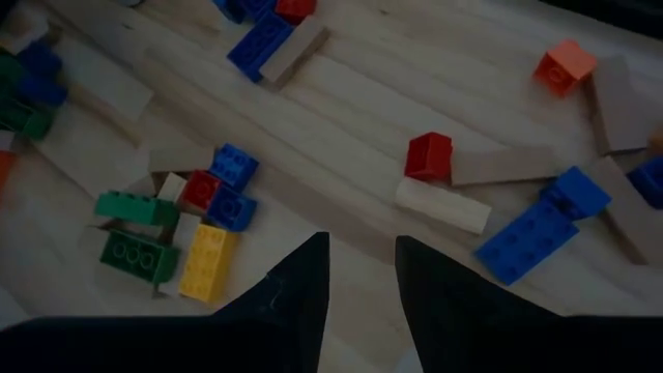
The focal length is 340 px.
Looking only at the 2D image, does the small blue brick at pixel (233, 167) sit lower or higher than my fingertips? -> Higher.
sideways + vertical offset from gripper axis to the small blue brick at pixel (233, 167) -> Left: 10.4 cm, down: 3.6 cm.
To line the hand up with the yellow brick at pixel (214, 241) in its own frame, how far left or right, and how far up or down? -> Left: 11.7 cm, down: 9.3 cm.
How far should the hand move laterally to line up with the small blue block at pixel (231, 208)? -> Left: 10.4 cm.
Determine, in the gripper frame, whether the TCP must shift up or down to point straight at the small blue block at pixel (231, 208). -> Down.
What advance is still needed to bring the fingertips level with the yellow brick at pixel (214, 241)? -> Approx. 16.6 cm.
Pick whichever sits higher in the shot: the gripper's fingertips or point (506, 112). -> Point (506, 112).
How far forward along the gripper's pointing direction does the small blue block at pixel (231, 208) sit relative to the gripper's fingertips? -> Approx. 18.2 cm.
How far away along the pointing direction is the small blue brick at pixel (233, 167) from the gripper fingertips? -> Approx. 20.2 cm.
